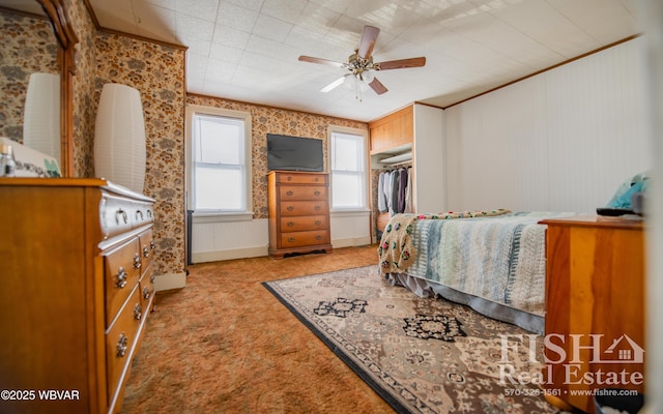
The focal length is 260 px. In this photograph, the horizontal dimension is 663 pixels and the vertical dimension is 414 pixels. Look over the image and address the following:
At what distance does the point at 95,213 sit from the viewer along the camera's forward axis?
820mm

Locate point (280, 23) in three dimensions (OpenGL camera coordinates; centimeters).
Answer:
(-46, 165, -238)

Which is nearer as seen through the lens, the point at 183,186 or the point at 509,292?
the point at 509,292

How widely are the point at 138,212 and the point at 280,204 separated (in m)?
2.57

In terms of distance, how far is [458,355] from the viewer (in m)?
1.36

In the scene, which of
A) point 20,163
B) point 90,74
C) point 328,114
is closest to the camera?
point 20,163

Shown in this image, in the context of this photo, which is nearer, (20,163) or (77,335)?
(77,335)

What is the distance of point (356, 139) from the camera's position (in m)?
5.20

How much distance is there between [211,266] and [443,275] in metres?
2.84

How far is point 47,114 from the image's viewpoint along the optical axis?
1362mm

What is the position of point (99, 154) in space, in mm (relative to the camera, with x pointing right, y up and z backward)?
(-1708, 386, -1949)

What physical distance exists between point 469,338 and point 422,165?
127 inches

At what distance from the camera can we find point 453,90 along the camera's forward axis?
3.89 m

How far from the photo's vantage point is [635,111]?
266 centimetres

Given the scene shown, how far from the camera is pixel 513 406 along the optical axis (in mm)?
1024

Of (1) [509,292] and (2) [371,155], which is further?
(2) [371,155]

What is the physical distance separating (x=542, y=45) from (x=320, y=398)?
12.4ft

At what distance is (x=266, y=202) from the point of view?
427cm

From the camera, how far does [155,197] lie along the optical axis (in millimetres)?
2527

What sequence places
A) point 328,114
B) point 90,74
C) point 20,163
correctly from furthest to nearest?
point 328,114 > point 90,74 > point 20,163

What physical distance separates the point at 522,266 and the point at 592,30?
104 inches

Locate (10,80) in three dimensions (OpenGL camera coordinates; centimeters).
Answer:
(-132, 52, -109)

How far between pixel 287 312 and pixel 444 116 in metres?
4.23
